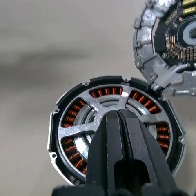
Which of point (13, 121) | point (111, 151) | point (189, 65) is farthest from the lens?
point (13, 121)

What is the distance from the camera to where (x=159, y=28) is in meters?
0.108

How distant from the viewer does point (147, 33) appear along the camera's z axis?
0.369 feet

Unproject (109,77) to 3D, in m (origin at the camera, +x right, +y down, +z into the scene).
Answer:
(0.008, -0.015, 0.118)

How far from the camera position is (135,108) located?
0.373ft

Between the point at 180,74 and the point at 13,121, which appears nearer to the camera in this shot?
the point at 180,74

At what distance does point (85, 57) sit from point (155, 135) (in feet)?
0.386

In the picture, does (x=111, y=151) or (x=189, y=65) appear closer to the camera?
(x=111, y=151)

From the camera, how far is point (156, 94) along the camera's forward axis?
110mm

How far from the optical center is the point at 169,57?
108mm

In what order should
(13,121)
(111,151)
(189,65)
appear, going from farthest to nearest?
1. (13,121)
2. (189,65)
3. (111,151)

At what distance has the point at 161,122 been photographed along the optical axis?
0.345 feet

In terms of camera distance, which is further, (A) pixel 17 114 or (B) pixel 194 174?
(A) pixel 17 114

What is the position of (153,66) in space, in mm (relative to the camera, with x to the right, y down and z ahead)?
(40, -23, 115)

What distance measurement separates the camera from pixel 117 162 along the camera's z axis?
6.1 cm

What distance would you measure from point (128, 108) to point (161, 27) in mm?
60

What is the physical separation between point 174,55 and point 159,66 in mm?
12

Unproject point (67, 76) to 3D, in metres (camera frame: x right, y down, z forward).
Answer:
(-0.032, -0.023, 0.169)

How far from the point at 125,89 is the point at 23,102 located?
0.321ft

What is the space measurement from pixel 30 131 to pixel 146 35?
118mm

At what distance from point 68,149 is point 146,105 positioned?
60 mm

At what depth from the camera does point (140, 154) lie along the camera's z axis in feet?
0.204

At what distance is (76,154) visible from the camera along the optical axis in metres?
0.100
